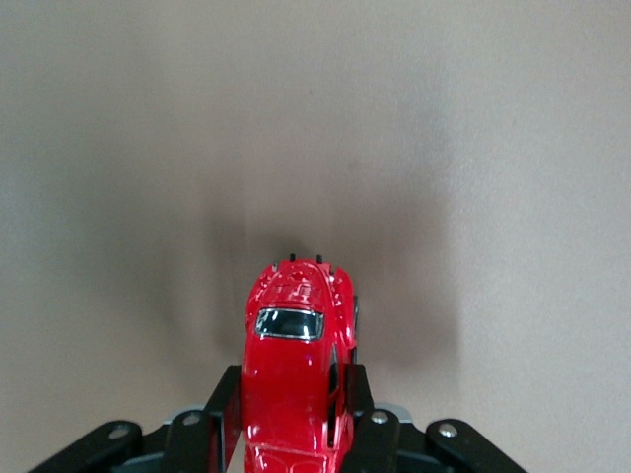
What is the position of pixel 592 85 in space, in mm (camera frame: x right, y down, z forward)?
(99, -57, 138)

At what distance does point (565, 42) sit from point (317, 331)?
0.137 metres

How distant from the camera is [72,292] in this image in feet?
0.626

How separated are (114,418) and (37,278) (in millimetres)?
82

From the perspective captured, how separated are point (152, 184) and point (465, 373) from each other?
0.162 m

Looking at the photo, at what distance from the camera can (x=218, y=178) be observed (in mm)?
169

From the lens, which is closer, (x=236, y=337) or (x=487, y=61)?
(x=487, y=61)

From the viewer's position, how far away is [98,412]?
0.198 metres

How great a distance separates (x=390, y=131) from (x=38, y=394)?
225 mm

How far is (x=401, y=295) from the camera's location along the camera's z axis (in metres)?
0.161

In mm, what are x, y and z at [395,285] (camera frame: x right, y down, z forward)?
(33, 19, 161)

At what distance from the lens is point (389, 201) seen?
0.157 meters

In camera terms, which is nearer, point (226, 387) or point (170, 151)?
point (226, 387)

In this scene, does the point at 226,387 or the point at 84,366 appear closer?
the point at 226,387

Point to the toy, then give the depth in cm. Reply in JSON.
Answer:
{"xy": [294, 366], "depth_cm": 13.1}

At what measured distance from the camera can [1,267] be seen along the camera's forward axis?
0.196m

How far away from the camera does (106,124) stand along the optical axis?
17.5 cm

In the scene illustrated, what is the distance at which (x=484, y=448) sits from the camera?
3.87 inches
